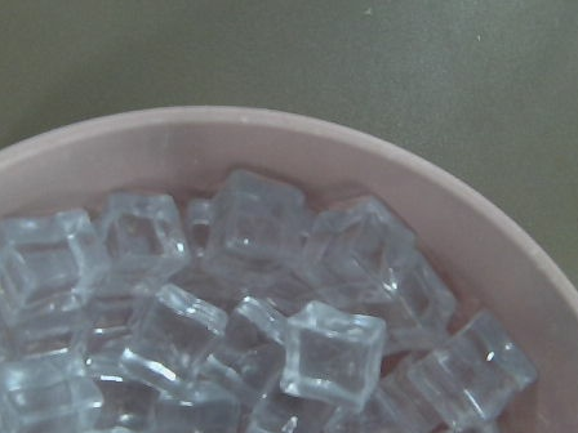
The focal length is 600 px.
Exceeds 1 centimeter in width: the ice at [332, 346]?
yep
